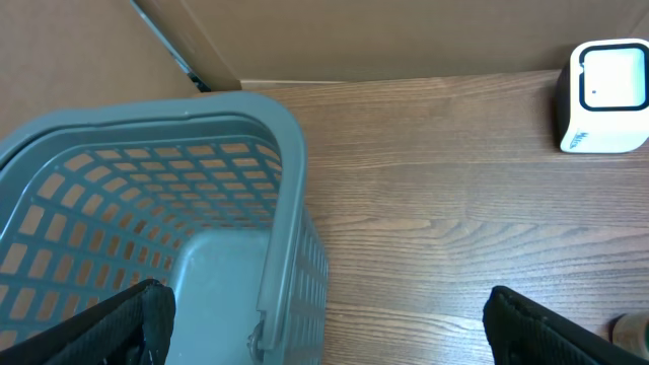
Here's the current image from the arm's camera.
To get my fingers lined up with the grey basket located at <145, 196>, which way and how far do I move sideways? Report lengths in cm.
Answer:
21.6 centimeters to the left.
Estimate how far from the lens the grey basket located at <145, 196> is. Report lengths in cm.
Answer:
39.2 centimeters.
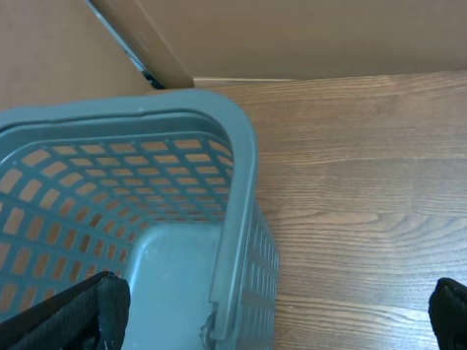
To get my fingers lined up with the grey basket located at <107, 186>, which way and how far do I move sideways? Report lengths in cm.
Answer:
20.7 centimeters to the left.
Estimate how far from the lens the grey basket located at <107, 186> is. Report lengths in cm.
Answer:
39.3 centimeters.
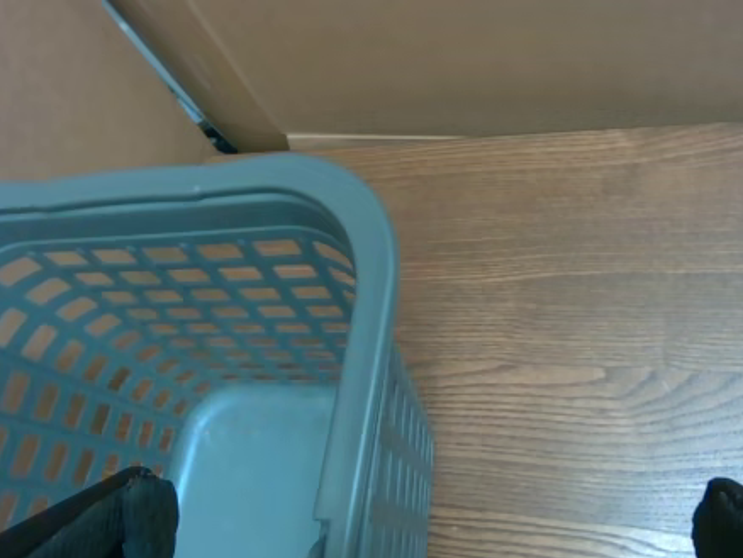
To get my fingers lined up with the grey basket located at <128, 328>, which way and how far do I move sideways? Report lengths in cm.
Answer:
22.0 centimeters to the left.
Estimate how far from the lens the grey basket located at <128, 328> is. Report lengths in cm.
Answer:
40.1 centimeters.
